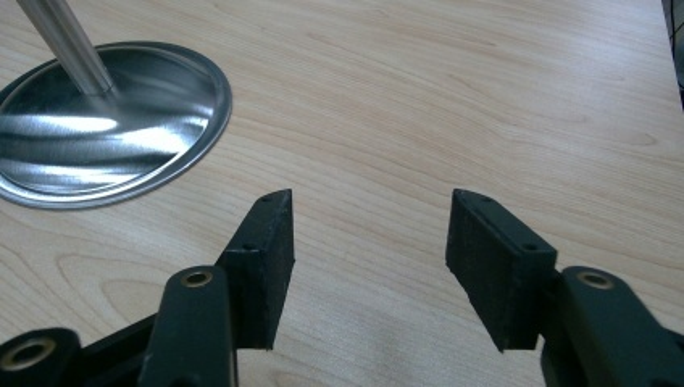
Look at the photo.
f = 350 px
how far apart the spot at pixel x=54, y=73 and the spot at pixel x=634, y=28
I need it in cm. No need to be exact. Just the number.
45
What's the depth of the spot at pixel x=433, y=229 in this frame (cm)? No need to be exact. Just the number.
18
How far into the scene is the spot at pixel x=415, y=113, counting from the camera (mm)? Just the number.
230
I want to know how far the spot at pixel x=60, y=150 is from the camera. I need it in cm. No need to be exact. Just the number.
19
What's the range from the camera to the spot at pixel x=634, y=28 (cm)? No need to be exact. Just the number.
31
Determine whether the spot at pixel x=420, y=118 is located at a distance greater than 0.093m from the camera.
Yes
